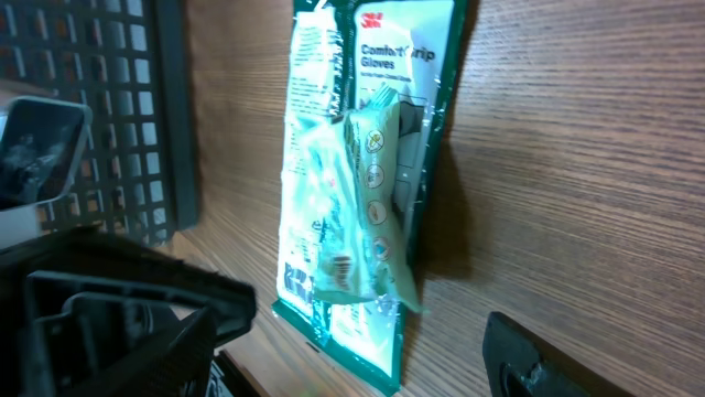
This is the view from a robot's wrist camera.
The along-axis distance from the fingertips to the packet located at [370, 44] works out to 15.1 cm.
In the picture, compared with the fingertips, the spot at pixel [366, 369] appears lower.
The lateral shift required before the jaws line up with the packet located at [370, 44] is 1.2 cm to the right.
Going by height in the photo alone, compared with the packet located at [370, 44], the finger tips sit lower.
